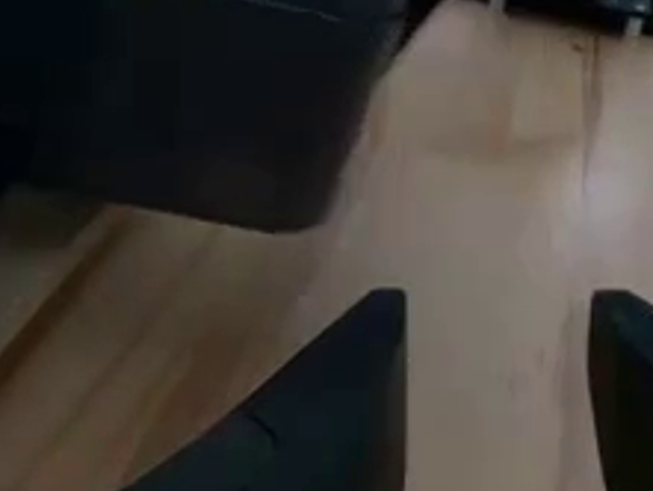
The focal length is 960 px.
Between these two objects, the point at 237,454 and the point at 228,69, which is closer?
the point at 237,454

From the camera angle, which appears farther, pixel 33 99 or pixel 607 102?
pixel 607 102

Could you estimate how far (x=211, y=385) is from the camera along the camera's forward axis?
14.27 inches

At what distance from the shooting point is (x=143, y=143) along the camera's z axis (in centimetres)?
32.7

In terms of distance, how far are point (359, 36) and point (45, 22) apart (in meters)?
0.098

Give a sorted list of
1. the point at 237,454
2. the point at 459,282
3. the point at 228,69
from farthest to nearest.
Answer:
the point at 459,282, the point at 228,69, the point at 237,454

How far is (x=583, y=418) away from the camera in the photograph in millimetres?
368

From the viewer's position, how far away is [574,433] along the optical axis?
0.360m

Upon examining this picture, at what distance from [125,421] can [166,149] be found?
0.096 meters

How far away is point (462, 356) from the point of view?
0.391m

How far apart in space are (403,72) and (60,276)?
1.036ft

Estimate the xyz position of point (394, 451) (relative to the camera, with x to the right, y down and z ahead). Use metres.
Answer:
(0.007, 0.020, 0.096)

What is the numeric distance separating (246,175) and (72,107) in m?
0.061

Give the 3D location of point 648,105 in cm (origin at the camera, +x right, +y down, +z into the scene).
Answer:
(21.7, -9.4, 62.2)

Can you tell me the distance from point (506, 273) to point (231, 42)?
0.651ft

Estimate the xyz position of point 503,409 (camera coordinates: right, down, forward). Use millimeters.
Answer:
(69, 62, 367)

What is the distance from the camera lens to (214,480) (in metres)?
0.067

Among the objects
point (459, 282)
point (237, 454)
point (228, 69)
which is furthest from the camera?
point (459, 282)

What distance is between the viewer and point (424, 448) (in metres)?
0.347

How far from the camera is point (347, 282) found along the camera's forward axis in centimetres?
42.3

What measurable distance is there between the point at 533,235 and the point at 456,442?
0.153 metres

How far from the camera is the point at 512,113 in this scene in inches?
22.98
